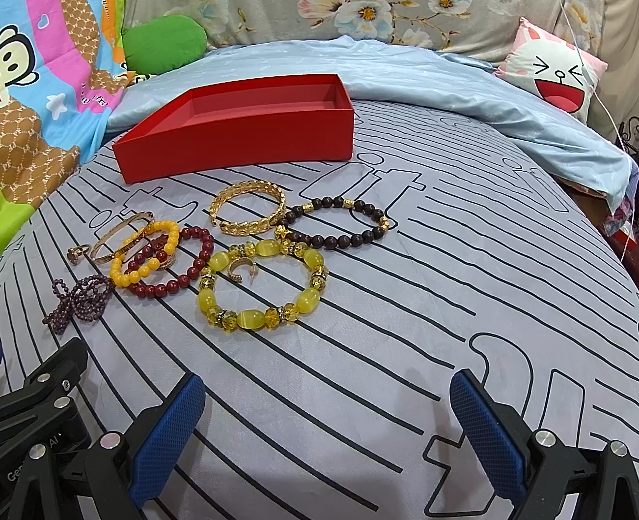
From the camera's viewpoint, the farther of the spot at (205, 314) and the spot at (233, 224) is the spot at (233, 224).
The distance between the camera and the spot at (482, 263) comes out to 0.177 m.
For the spot at (487, 261) versus the spot at (165, 149), the deeper object is the spot at (165, 149).
